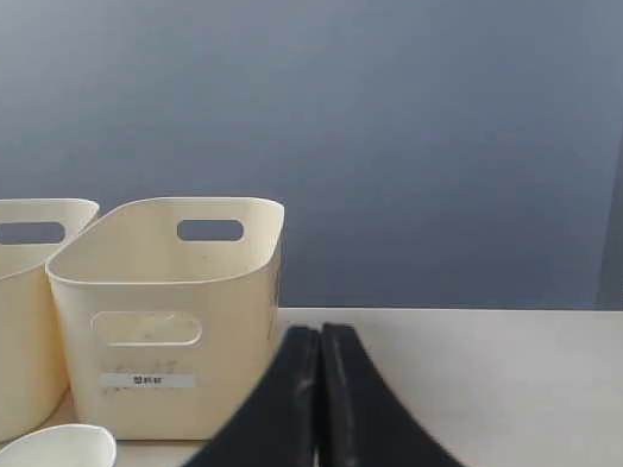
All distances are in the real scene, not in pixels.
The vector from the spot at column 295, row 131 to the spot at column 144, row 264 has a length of 15 inches.
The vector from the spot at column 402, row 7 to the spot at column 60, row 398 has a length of 27 inches.
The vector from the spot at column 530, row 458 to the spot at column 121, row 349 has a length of 13 inches.
